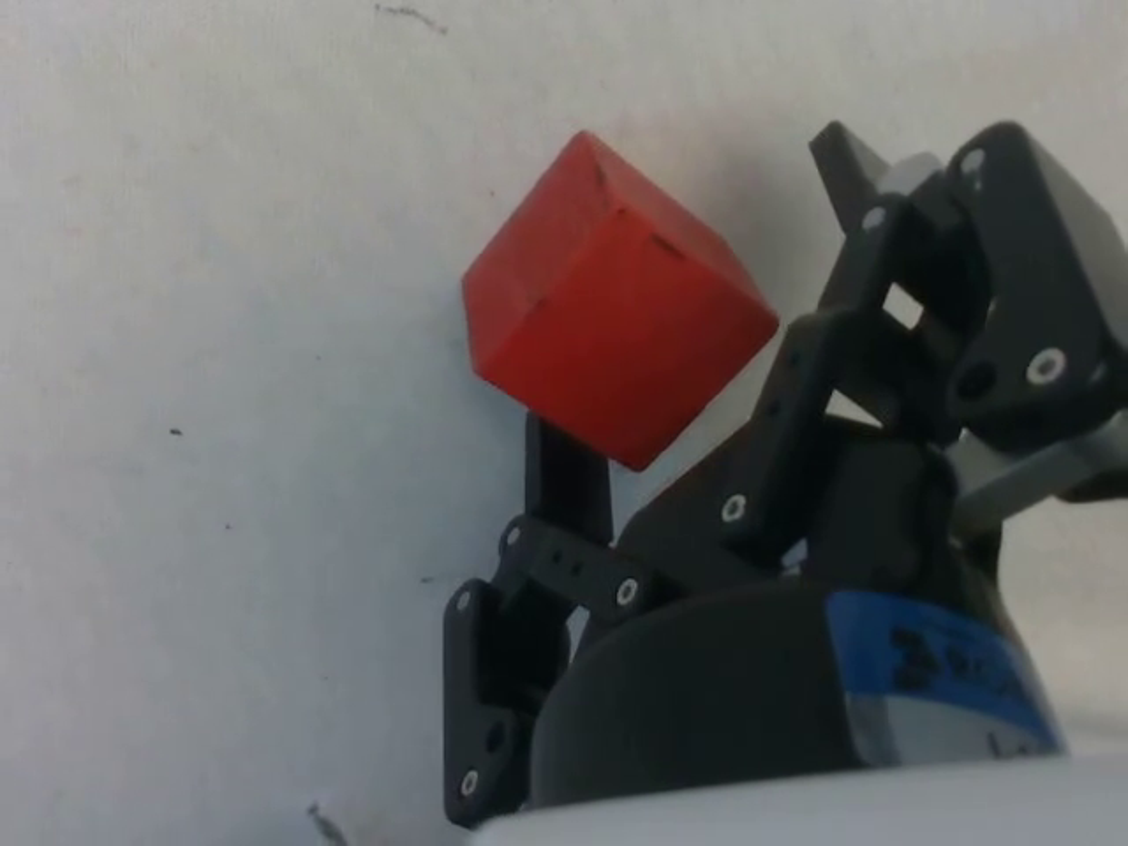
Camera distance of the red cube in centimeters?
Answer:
22.5
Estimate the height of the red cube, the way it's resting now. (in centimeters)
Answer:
4.8
